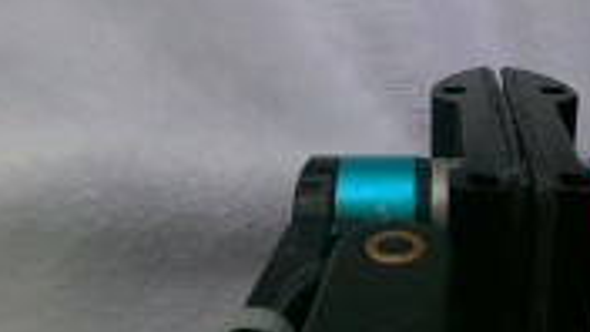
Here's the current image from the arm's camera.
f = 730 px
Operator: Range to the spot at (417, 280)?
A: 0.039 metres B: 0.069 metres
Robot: B: 0.069 metres
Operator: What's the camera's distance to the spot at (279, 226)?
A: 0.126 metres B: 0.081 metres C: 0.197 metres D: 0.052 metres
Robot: A: 0.126 metres
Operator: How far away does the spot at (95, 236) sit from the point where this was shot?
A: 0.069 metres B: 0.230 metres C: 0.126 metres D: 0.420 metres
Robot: C: 0.126 metres
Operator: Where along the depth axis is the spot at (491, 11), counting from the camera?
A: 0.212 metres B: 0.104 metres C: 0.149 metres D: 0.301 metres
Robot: C: 0.149 metres
